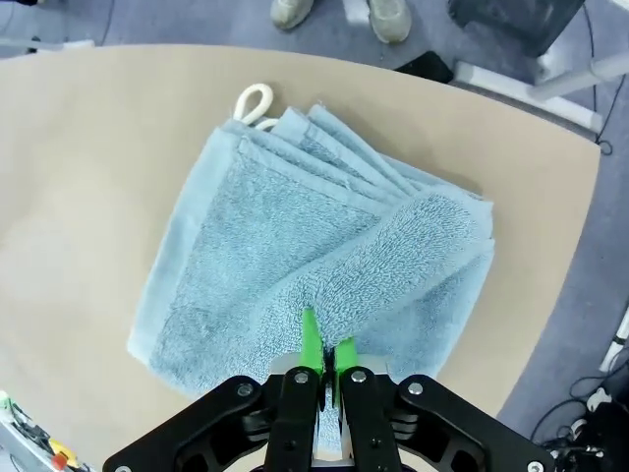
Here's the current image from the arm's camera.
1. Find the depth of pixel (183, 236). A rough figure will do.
19 centimeters.
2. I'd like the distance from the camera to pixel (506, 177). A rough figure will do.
20 centimeters.
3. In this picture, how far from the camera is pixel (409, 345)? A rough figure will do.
20 centimeters.
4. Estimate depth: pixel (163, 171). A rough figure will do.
25 centimeters.
